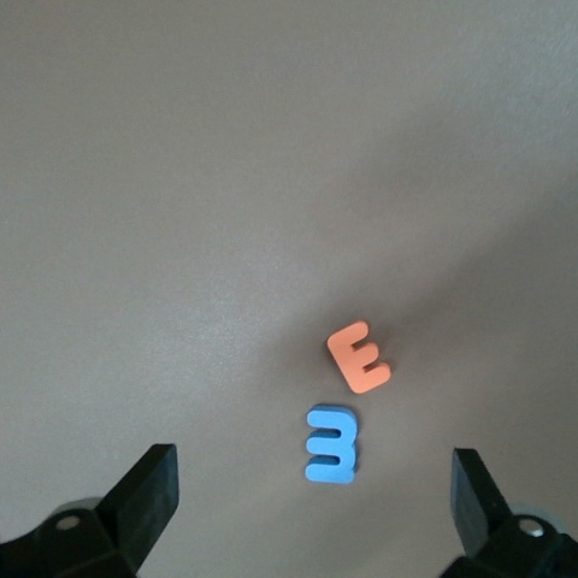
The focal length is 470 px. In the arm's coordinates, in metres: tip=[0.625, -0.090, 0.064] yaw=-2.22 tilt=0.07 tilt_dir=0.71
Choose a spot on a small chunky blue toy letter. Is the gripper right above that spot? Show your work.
Small chunky blue toy letter: pixel (331, 444)
Going straight down, the gripper lands at: (332, 412)
Error right in the picture ≈ -0.002 m
Error up in the picture ≈ -0.016 m
Picture right, in the arm's axes = (cos(yaw), sin(yaw)) = (cos(-2.22), sin(-2.22)) = (-0.605, -0.797)
Picture up, in the arm's axes = (-sin(yaw), cos(yaw)) = (0.797, -0.605)
Move = error right × picture right + error up × picture up = -0.002 × (-0.605, -0.797) + (-0.016) × (0.797, -0.605) = (-0.012, 0.011) m
Goal = tip + move = (0.625, -0.090) + (-0.012, 0.011) = (0.613, -0.079) m
Distance to move = √((-0.012)² + 0.011²) = 0.016 m
Lined up (within 0.02 m)? 0.016 < 0.02, so yes
